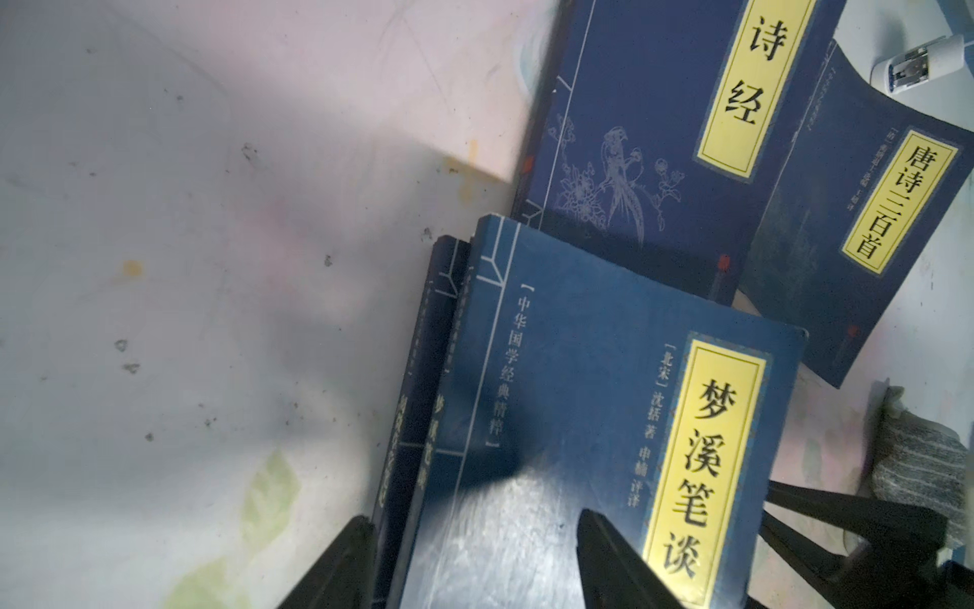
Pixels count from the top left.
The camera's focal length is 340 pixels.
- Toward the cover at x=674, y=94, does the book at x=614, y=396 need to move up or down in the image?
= up
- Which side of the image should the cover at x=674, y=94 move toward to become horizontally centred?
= left
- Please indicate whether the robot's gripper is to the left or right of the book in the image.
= left
